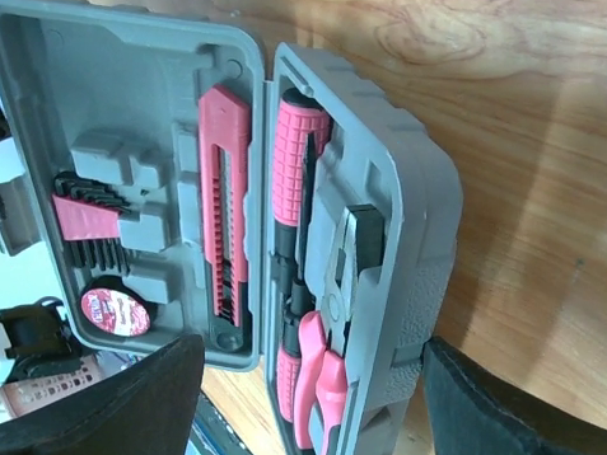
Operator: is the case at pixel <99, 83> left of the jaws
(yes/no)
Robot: Yes
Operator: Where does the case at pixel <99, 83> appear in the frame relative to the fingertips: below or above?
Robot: Above
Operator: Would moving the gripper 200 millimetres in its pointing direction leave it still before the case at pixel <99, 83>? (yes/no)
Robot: No
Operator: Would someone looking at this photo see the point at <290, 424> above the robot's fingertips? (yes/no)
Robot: No
